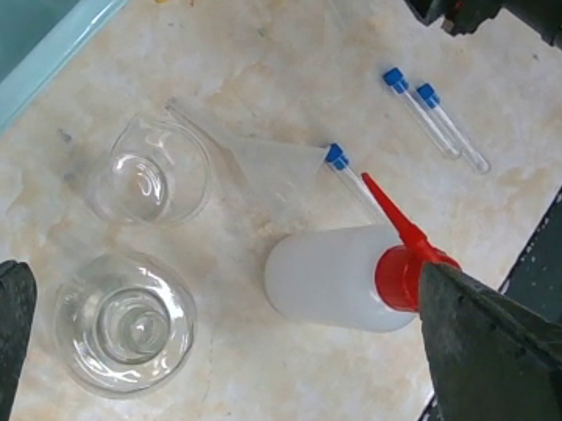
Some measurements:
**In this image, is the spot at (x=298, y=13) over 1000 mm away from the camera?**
no

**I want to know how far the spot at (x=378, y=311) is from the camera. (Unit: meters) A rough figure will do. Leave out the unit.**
0.35

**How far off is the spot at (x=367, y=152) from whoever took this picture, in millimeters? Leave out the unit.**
490

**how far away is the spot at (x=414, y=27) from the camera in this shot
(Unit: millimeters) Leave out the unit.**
518

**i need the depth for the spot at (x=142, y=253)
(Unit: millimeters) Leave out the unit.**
412

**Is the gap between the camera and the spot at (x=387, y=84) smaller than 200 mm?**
no

